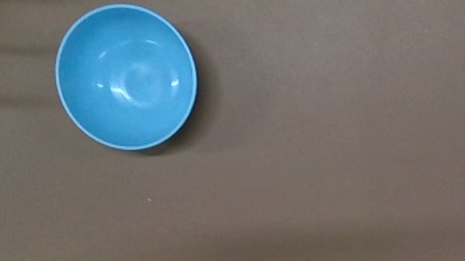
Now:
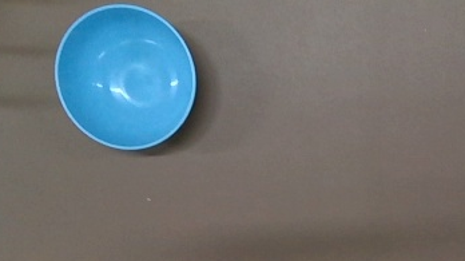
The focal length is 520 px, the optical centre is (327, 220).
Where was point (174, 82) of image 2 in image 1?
[175, 82]
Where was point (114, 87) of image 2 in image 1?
[114, 87]
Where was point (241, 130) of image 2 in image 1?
[241, 130]
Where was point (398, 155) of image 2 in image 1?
[399, 156]
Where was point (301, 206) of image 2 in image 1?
[301, 207]
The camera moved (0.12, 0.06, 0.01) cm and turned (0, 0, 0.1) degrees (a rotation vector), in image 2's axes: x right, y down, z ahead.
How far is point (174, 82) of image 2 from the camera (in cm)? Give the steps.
Same point in image 1: (175, 82)
Lens distortion: small
With the camera's turn undone = (175, 82) rotated by (0, 0, -0.1) degrees = (175, 82)
Parallax in x = 175 - 174 = 1 px, too small to triangulate
Estimated depth: about 53.5 cm
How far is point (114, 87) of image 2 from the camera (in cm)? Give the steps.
Same point in image 1: (114, 87)
Lens distortion: small
With the camera's turn undone = (114, 87) rotated by (0, 0, -0.1) degrees = (114, 87)
Parallax in x = 114 - 114 = 0 px, too small to triangulate
Estimated depth: about 53.6 cm
